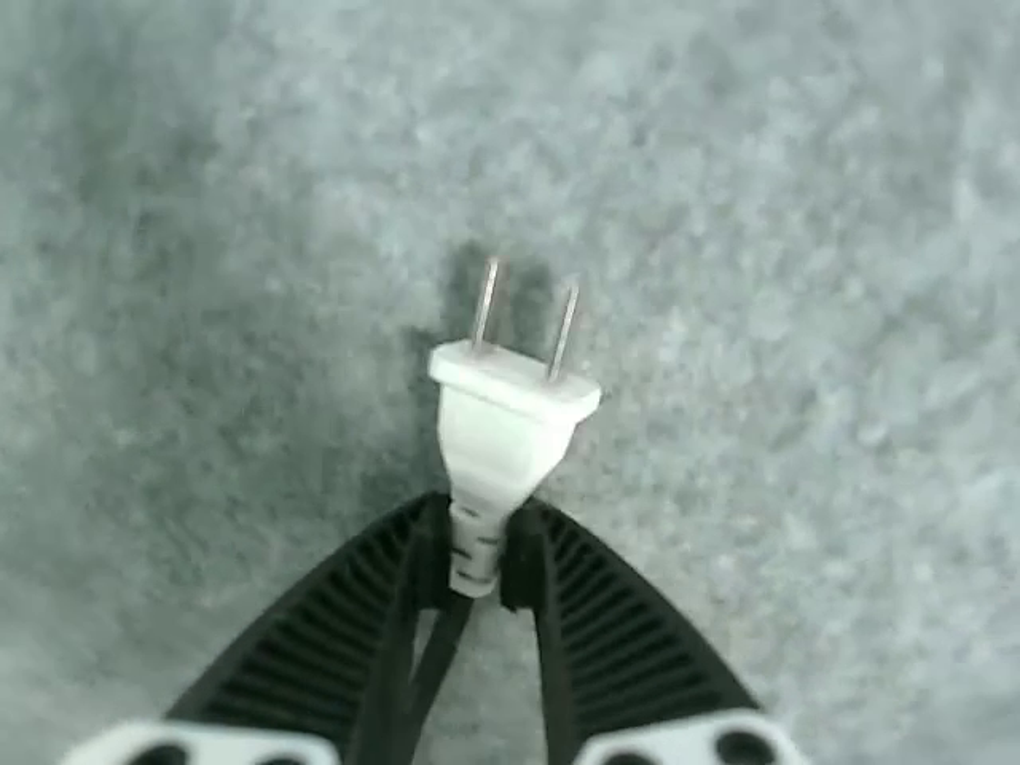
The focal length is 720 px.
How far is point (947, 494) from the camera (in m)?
0.103
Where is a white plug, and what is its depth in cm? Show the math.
Location: (512, 410)
Edge pixels: (441, 396), (558, 462)
Span in the image = √((558 − 441)² + (462 − 396)²) = 134 px
True span ≈ 1.9 cm
Distance from the camera = focal length × true span ÷ span in the image = 720 × 1.9 ÷ 134 = 10.2 cm
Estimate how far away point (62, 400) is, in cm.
13.3
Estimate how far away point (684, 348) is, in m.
0.106
